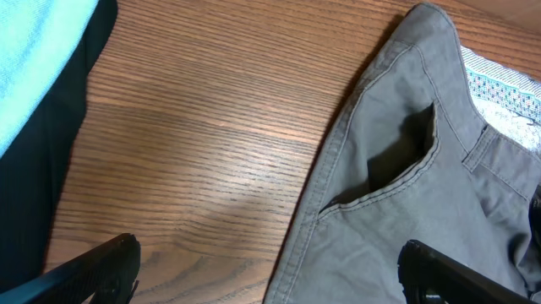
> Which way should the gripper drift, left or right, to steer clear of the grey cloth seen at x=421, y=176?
Left.
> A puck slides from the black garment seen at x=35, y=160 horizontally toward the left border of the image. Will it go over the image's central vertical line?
No.
